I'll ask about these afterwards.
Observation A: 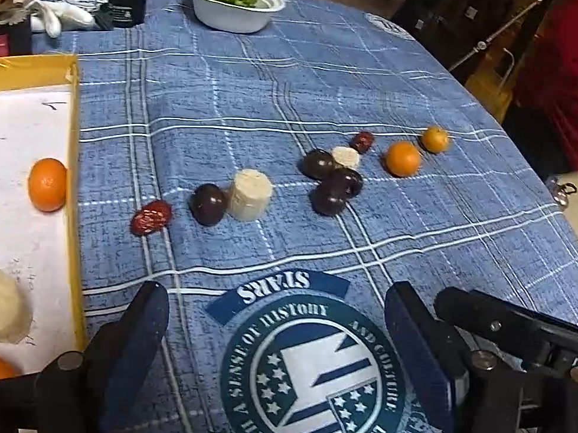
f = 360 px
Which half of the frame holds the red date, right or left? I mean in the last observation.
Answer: left
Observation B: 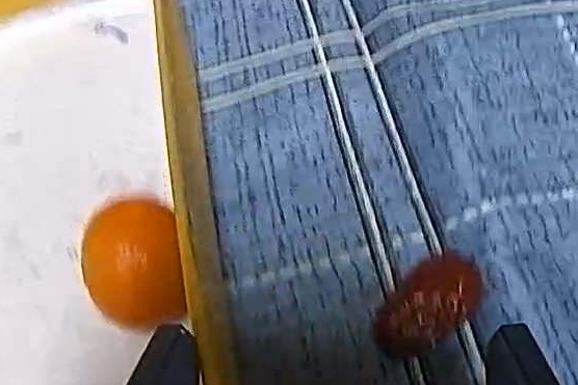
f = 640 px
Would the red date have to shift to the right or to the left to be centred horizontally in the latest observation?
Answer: left
